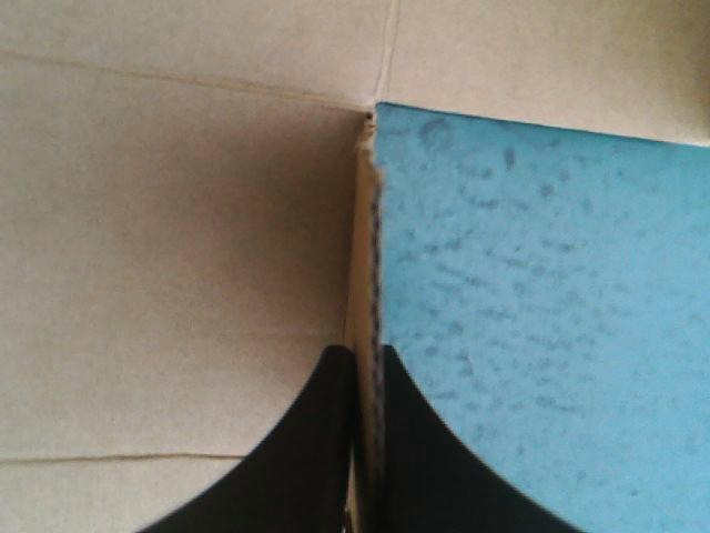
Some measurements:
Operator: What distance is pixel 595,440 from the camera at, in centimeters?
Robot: about 18.3 cm
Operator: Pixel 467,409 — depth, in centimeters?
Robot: about 16.8 cm
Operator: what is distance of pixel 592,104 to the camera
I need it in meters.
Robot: about 0.157 m
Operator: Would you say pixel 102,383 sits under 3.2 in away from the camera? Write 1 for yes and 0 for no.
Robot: 0
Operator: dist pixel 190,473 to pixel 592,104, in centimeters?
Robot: about 15.1 cm
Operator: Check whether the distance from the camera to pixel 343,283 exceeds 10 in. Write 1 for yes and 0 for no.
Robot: 0
